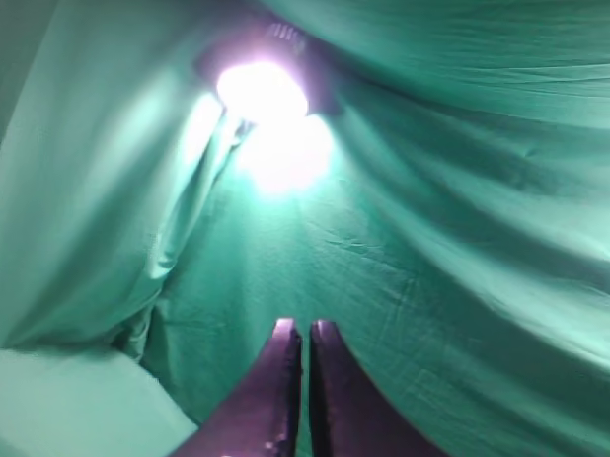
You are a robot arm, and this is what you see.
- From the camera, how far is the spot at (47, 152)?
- 78.4 centimetres.
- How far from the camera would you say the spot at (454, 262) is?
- 70.5 centimetres.
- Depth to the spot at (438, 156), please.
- 74.3 centimetres.
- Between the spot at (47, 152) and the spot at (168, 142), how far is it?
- 21.6 centimetres.
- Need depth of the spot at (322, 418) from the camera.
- 8.2 centimetres.
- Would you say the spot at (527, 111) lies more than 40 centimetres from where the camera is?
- Yes.
